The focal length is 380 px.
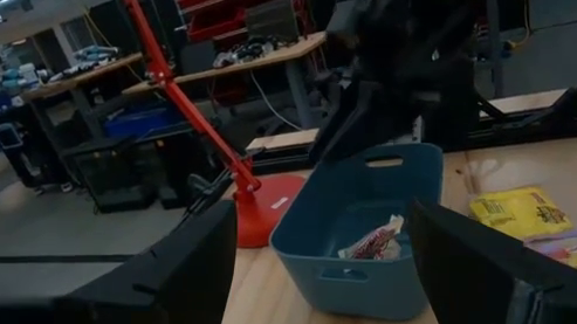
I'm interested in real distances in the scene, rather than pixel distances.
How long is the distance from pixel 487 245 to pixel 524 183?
441 mm

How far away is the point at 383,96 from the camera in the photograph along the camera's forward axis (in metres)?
0.32

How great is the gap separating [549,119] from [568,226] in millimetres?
201

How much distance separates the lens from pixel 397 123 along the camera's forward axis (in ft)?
1.08

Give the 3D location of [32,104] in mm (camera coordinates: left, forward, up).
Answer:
(2196, 3173, 492)

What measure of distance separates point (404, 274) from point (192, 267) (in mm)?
254

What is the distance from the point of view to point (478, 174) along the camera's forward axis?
48.9 centimetres

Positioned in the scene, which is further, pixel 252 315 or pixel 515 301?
pixel 252 315

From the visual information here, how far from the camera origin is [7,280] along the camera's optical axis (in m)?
2.38

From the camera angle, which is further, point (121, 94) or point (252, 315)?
point (121, 94)

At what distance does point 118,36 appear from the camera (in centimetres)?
385.7

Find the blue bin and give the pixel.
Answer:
[357,234]

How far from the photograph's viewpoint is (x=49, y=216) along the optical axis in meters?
3.13

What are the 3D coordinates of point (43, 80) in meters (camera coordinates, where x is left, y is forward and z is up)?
(2.196, 3.321, 0.736)

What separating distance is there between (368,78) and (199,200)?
1.222ft

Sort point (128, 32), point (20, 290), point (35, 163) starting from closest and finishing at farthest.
1. point (20, 290)
2. point (35, 163)
3. point (128, 32)

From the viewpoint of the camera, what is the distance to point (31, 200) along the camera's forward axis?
143.53 inches

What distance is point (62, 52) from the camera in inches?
161.08
